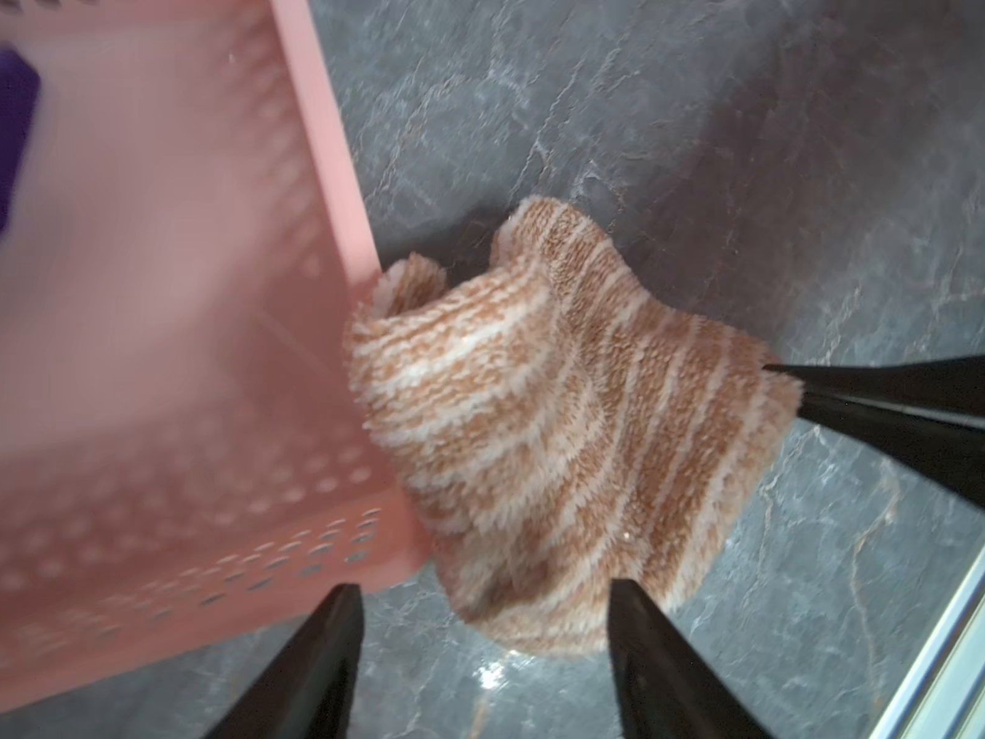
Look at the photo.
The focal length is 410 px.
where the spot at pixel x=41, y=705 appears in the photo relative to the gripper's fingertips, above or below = Below
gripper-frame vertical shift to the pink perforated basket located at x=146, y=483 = Down 4cm
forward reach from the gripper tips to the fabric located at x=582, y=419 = 6cm
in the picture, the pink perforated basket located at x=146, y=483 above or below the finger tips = Above
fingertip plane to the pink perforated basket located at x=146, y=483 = 8cm
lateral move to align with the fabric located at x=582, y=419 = Right 3cm
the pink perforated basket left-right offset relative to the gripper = Left 15cm
